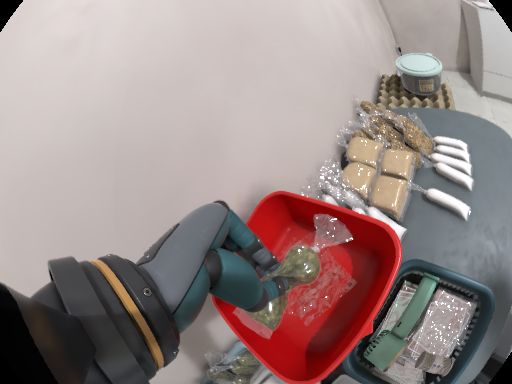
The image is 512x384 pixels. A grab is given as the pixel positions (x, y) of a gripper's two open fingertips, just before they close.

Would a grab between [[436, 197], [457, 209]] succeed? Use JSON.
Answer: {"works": false, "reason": "too_narrow"}

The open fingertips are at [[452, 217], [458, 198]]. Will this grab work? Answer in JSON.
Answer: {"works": true}

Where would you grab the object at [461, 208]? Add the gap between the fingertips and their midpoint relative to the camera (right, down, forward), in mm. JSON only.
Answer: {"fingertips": [[439, 214], [453, 192]], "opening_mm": 70, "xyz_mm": [419, 25, 240]}

